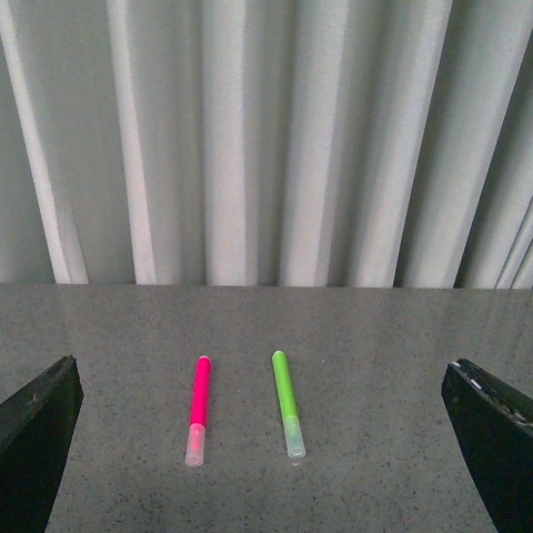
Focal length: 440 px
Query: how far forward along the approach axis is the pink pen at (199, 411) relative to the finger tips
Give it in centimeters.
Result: approximately 22.5 cm
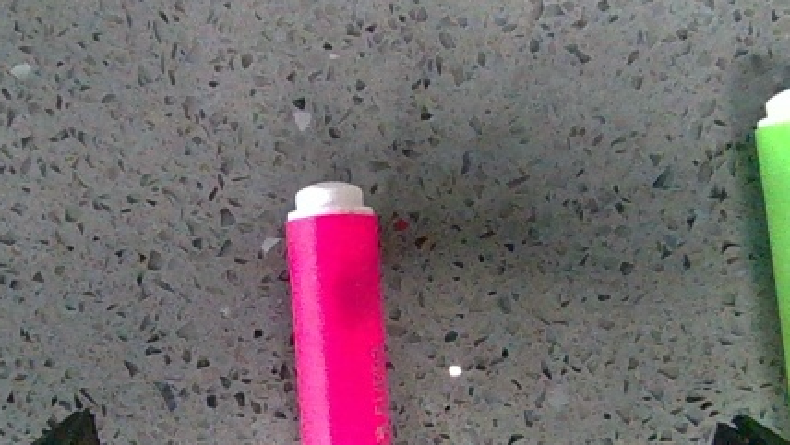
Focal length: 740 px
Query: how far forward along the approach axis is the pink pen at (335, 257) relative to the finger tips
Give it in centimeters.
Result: approximately 2.9 cm
